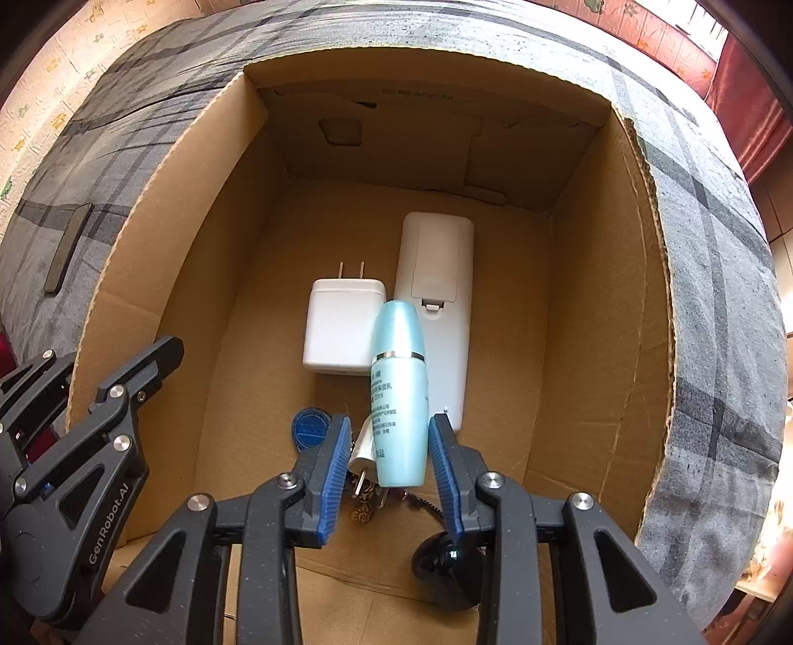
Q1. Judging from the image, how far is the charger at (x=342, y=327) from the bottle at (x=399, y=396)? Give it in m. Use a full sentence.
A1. The distance separating the charger at (x=342, y=327) and the bottle at (x=399, y=396) is roughly 0.055 m.

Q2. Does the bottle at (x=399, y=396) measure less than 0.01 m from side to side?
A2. No

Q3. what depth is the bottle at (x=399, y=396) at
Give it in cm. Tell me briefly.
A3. The bottle at (x=399, y=396) is at a depth of 12.1 cm.

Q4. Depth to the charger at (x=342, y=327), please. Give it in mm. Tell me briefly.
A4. The depth of the charger at (x=342, y=327) is 158 mm.

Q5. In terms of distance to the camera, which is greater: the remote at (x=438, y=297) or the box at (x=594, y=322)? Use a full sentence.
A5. Depth comparison of the remote at (x=438, y=297) and the box at (x=594, y=322): the farther is the remote.

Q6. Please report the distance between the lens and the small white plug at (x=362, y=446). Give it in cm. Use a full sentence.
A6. The z-distance from the camera to the small white plug at (x=362, y=446) is 13.5 cm.

